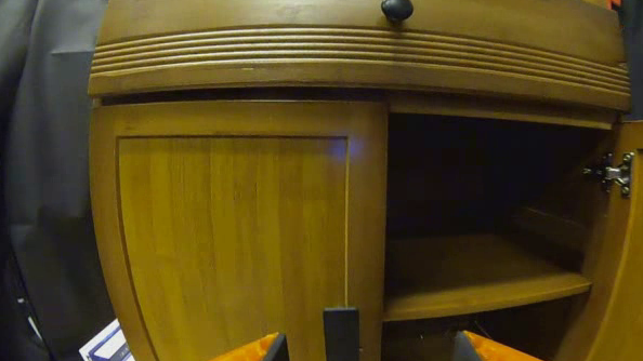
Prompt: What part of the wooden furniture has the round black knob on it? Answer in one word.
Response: Drawer

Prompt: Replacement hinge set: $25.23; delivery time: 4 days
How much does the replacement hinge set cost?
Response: The replacement hinge set costs $25.23.

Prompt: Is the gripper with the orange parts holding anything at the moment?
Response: No, nothing visible

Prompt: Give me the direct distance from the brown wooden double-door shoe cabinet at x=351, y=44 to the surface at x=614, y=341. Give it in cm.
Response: 42.7

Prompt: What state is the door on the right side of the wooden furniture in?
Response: Wide open

